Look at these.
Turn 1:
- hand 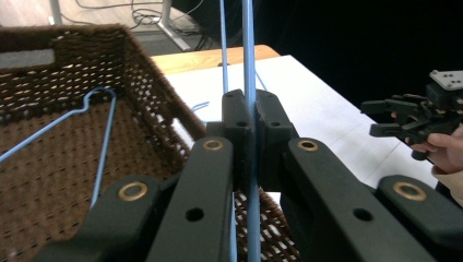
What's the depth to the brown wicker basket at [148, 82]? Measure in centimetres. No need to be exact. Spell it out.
Thirty-two centimetres
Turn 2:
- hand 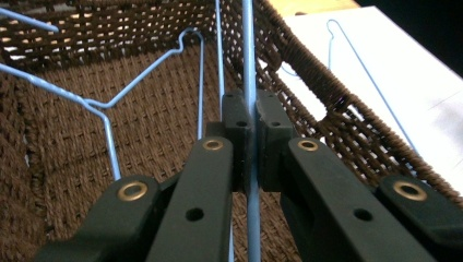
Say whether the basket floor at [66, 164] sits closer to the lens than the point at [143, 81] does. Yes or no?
Yes
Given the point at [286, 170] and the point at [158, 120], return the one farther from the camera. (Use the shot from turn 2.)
The point at [158, 120]
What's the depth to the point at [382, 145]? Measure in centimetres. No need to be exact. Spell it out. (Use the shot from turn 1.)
Fifty-five centimetres
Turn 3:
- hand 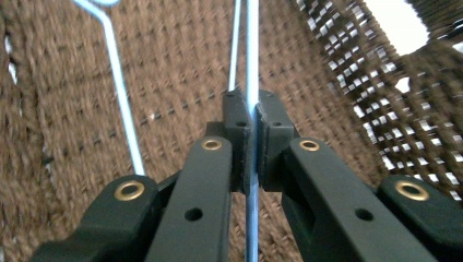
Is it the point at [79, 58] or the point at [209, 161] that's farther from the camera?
The point at [79, 58]
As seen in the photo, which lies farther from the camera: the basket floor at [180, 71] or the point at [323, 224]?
The basket floor at [180, 71]
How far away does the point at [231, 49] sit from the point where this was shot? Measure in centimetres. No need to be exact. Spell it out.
Twenty-one centimetres
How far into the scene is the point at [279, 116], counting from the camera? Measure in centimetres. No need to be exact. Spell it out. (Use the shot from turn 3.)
Nine centimetres
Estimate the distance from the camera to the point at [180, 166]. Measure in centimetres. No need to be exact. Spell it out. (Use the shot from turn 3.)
Eighteen centimetres
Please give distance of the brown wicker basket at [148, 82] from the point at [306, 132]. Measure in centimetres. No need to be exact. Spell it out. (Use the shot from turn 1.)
Thirty-three centimetres
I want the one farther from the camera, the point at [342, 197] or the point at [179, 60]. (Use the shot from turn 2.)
The point at [179, 60]
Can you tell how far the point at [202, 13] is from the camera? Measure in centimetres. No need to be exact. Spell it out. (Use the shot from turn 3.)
Twenty-two centimetres
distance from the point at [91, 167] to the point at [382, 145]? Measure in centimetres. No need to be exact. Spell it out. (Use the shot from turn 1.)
Fifty-nine centimetres
